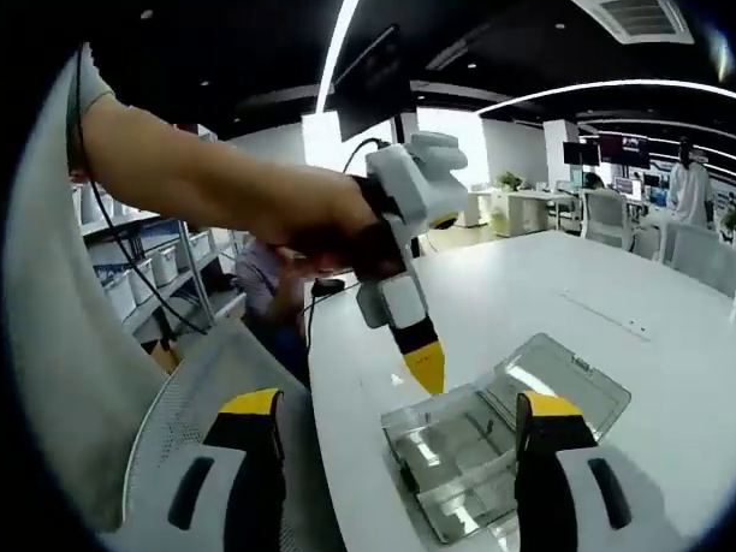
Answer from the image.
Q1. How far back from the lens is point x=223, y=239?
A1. 3.2 metres

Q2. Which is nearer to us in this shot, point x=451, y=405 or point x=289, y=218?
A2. point x=289, y=218

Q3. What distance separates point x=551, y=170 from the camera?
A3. 3.9 metres

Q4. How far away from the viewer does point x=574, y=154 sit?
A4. 2.3 metres

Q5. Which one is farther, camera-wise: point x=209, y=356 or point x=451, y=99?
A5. point x=451, y=99

